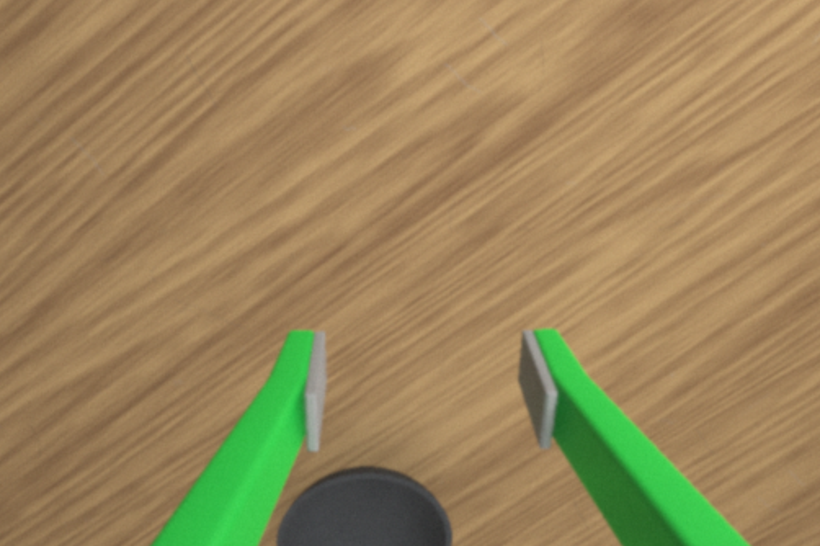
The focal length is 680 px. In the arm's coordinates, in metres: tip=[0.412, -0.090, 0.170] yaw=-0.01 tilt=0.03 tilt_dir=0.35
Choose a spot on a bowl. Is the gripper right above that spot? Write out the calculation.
Bowl: at (365, 537)
Spot straight below the gripper: (392, 163)
Offset right in the image ≈ -0.013 m
Offset up in the image ≈ -0.203 m
Image right, in the arm's axes = (cos(yaw), sin(yaw)) = (cos(-0.01), sin(-0.01)) = (1.000, -0.010)
Image up, in the arm's axes = (-sin(yaw), cos(yaw)) = (0.010, 1.000)
Move = offset right × image right + offset up × image up = -0.013 × (1.000, -0.010) + (-0.203) × (0.010, 1.000) = (-0.015, -0.203) m
New position = tip + move = (0.412, -0.090) + (-0.015, -0.203) = (0.397, -0.293) m
Distance to move = √((-0.015)² + (-0.203)²) = 0.204 m
Lined up (within 0.02 m)? 0.204 ≥ 0.02, so no
